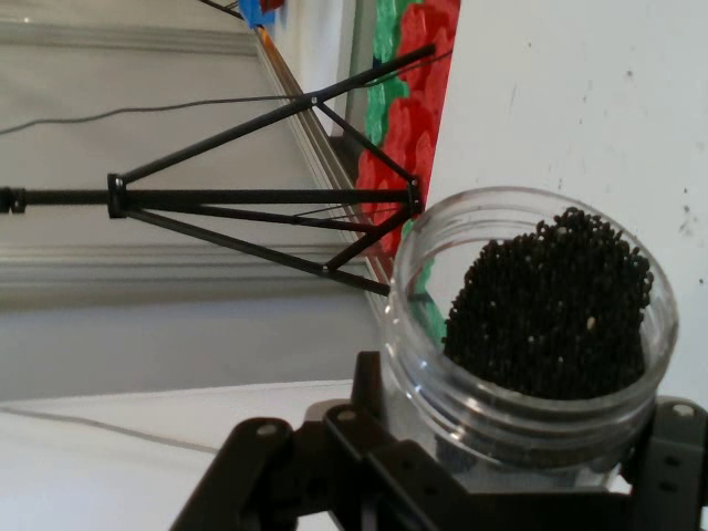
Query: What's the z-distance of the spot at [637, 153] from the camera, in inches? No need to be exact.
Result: about 19 inches
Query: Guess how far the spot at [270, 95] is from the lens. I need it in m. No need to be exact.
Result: about 2.18 metres
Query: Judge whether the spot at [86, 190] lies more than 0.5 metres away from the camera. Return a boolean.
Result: true
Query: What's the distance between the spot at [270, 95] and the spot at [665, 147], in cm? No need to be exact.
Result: about 186 centimetres
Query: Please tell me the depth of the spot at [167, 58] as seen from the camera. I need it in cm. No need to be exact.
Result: about 234 centimetres
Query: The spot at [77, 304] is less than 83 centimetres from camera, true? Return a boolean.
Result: false
